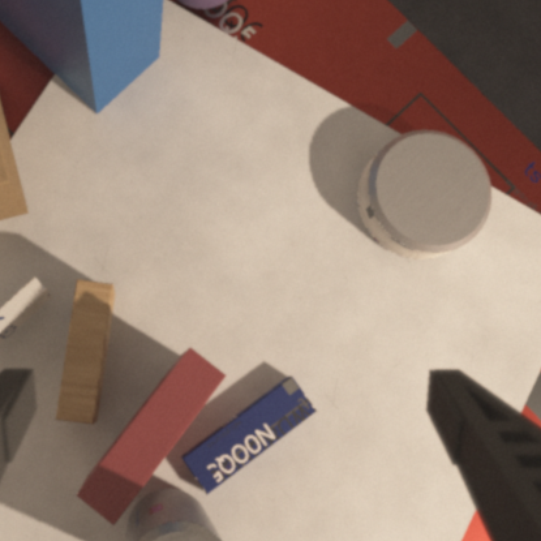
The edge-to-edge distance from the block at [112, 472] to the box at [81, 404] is 0.6 in.
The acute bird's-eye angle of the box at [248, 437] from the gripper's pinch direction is 36 degrees.
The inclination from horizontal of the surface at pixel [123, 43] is 90 degrees.
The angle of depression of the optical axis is 77 degrees.
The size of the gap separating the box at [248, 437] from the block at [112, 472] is 0.6 in.
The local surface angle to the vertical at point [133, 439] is 90 degrees.
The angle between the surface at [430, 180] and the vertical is 90 degrees.
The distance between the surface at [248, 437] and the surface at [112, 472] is 4.6 in.
